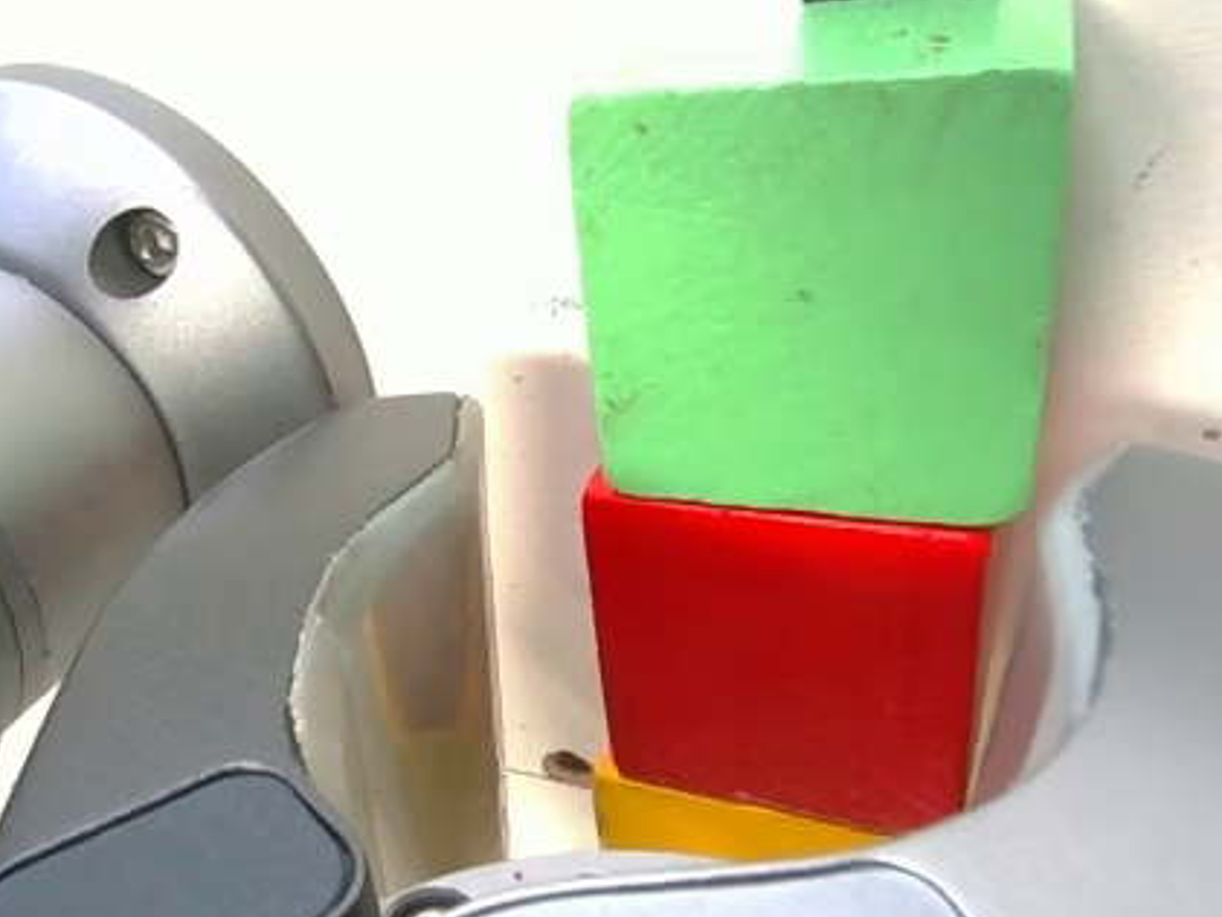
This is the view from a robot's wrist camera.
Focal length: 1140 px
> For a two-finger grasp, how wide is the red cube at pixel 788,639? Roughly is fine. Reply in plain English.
4 cm
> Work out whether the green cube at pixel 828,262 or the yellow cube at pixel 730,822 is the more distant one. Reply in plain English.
The yellow cube is deeper.
